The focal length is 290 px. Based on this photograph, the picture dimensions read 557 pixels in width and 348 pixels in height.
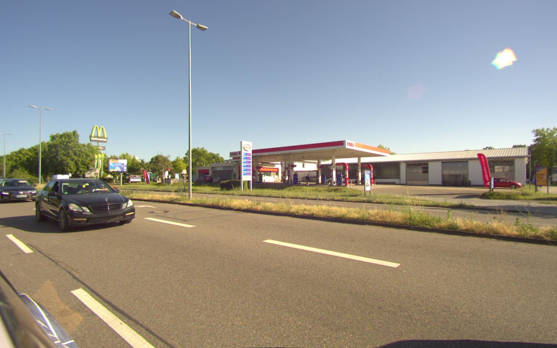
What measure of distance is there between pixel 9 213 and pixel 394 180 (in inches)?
2190

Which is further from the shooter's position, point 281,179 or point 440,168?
point 281,179

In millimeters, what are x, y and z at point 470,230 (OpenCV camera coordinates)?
(4920, 1398, 7258)

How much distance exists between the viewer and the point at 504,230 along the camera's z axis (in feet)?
22.6

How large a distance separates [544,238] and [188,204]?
13.7 meters

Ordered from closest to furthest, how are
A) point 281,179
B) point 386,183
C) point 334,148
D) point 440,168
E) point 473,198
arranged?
point 473,198
point 334,148
point 440,168
point 386,183
point 281,179

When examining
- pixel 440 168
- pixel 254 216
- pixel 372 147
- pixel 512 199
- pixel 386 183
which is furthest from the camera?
pixel 386 183

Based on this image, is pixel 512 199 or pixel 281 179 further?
pixel 281 179

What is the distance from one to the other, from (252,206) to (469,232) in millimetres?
7922

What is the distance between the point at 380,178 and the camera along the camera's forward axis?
2283 inches

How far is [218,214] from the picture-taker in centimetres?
1186

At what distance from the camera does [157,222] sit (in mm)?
9704

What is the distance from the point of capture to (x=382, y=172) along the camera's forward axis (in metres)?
57.5

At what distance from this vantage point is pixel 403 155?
210 ft

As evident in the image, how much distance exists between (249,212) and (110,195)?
5173 mm

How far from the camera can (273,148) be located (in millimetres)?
45407

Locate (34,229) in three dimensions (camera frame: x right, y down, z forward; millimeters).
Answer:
(-7172, 1638, 8670)

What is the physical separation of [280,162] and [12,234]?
57.9 metres

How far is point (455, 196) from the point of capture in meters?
26.2

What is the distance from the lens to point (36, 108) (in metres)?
36.4

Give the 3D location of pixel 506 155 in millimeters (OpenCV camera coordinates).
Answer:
(36080, -2576, 44993)

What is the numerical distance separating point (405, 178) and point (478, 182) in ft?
37.4

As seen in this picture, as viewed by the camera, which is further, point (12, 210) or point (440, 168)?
point (440, 168)
